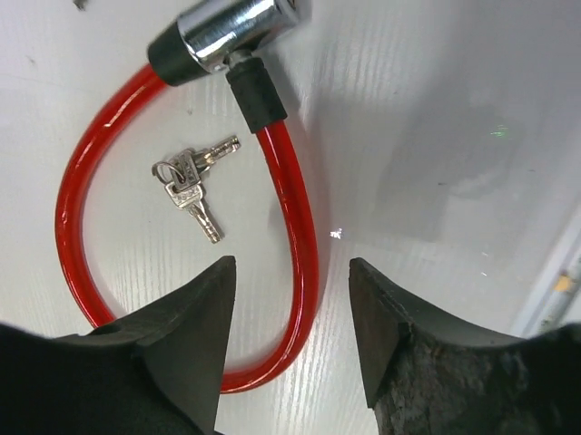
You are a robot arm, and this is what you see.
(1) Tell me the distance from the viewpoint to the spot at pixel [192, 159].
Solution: 17.6 centimetres
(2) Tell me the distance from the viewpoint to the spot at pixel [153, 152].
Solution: 18.4 centimetres
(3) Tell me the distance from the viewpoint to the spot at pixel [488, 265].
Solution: 15.6 centimetres
